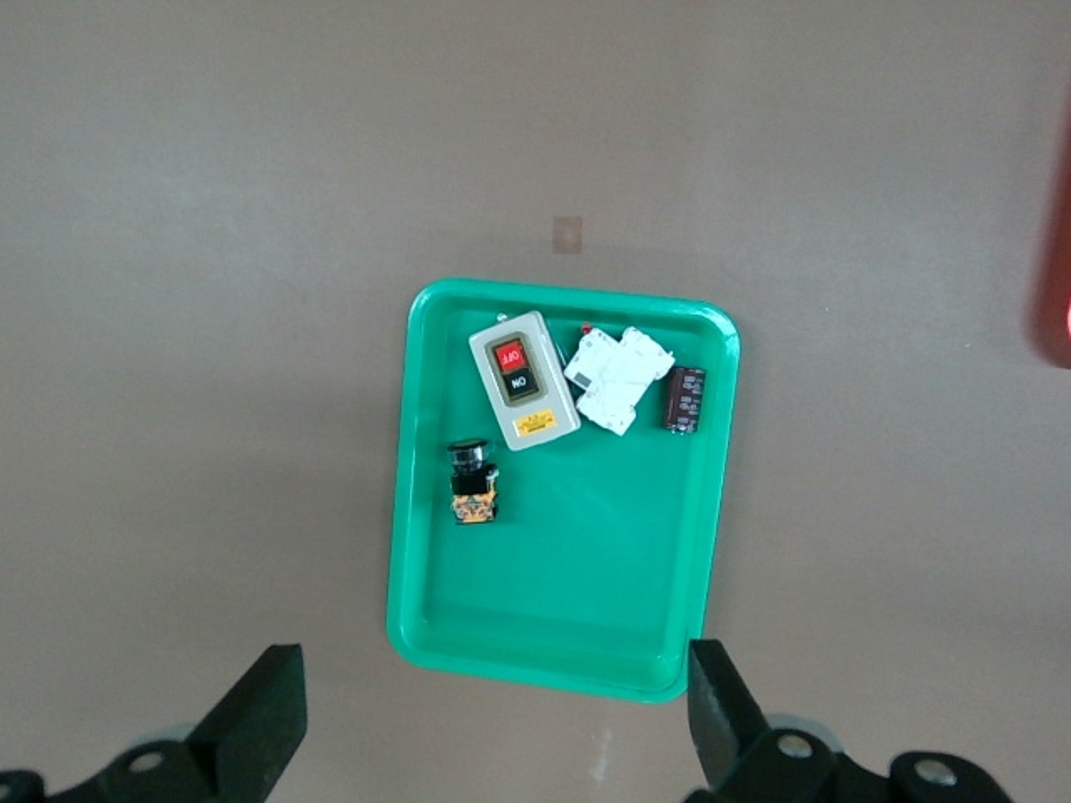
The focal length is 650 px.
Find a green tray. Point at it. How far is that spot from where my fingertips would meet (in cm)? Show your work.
Where the fingertips would meet: at (500, 653), depth: about 16.4 cm
Green tray: at (578, 593), depth: about 55.9 cm
Ahead = object depth - fingertip depth = 55.9 - 16.4 = 39.5 cm
Right of the fingertips: about 4.3 cm
Down from the fingertips: about 9.7 cm
Straight-line distance = sqrt(ahead^2 + right^2 + down^2) = sqrt(39.5^2 + 4.3^2 + 9.7^2) = 40.9 cm
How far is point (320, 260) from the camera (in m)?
0.554
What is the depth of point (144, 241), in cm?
57.3
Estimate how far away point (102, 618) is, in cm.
62.5
